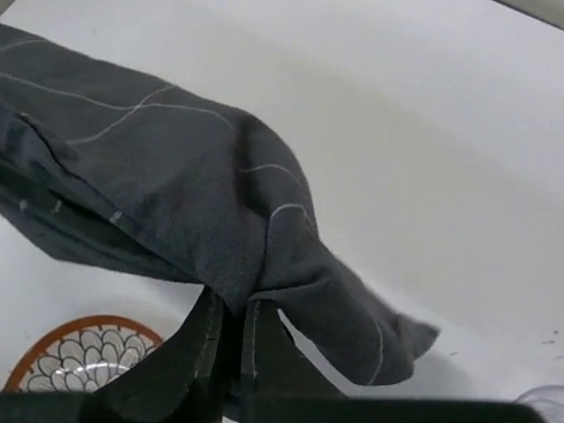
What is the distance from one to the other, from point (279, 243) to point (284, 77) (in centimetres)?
50.5

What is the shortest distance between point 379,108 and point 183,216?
0.473 m

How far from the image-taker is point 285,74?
0.616 metres

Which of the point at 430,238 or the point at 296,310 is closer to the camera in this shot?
the point at 296,310

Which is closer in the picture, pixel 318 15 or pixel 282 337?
pixel 282 337

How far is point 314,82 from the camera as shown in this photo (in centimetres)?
60.5

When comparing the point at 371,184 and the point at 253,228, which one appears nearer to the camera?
the point at 253,228

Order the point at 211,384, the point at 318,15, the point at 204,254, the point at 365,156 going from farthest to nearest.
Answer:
the point at 318,15, the point at 365,156, the point at 204,254, the point at 211,384

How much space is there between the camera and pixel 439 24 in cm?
60.3

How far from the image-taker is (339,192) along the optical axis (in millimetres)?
549

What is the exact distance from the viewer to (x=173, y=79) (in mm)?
644

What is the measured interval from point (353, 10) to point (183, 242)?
0.566 m

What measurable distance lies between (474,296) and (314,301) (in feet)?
1.291

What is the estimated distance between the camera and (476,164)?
1.755ft

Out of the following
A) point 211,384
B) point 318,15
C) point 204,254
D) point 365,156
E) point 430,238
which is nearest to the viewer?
point 211,384

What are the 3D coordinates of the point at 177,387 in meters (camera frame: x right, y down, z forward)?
(-0.016, 0.026, 0.078)

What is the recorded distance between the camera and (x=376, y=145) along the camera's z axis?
1.843ft

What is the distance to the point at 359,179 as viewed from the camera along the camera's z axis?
55.1 centimetres

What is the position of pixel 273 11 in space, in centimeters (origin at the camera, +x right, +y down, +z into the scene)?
(-1.1, -24.5, 65.4)

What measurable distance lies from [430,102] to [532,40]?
0.128 metres

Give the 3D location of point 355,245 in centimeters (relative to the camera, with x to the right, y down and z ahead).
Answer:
(7.2, 3.4, 52.5)

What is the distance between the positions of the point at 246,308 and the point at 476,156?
0.468 meters

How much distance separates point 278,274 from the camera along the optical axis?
0.441ft
